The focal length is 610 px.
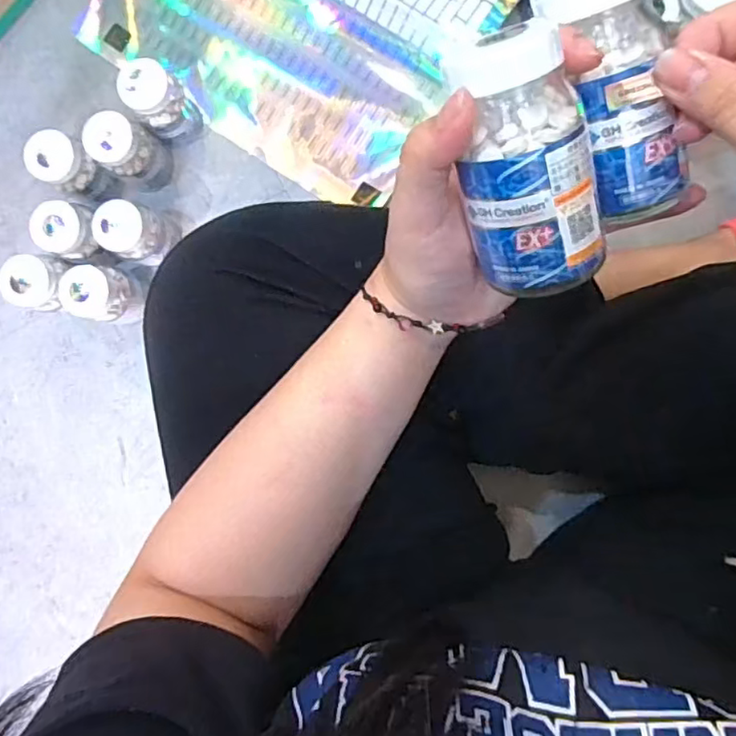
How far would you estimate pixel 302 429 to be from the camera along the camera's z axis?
308mm

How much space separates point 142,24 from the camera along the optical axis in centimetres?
54.4

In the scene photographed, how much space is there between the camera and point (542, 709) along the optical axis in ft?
0.805

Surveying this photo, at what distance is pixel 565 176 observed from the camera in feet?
0.735

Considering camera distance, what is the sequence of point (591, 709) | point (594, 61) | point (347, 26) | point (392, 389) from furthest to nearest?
point (347, 26) → point (392, 389) → point (591, 709) → point (594, 61)

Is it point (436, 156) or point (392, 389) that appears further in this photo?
point (392, 389)

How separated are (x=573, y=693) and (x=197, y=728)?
0.141 meters

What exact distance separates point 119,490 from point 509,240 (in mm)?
479

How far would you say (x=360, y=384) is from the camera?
0.980ft

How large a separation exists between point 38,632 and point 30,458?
0.165m

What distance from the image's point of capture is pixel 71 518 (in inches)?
22.91

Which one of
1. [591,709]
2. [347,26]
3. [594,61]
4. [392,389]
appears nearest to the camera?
[594,61]

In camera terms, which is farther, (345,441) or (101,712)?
(345,441)

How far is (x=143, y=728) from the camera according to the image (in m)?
0.231

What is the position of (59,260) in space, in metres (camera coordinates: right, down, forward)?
(-0.264, -0.092, 0.497)

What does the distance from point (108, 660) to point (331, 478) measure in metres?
0.126

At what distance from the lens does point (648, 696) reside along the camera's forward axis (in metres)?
0.246

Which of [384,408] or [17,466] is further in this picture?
[17,466]

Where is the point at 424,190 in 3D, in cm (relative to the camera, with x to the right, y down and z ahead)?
(2.1, -6.9, 23.5)

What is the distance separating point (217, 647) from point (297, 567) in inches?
2.34

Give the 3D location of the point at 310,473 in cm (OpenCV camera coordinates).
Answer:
(-2.9, 5.1, 30.8)

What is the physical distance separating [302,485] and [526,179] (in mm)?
177

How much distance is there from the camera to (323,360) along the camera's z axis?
0.313m
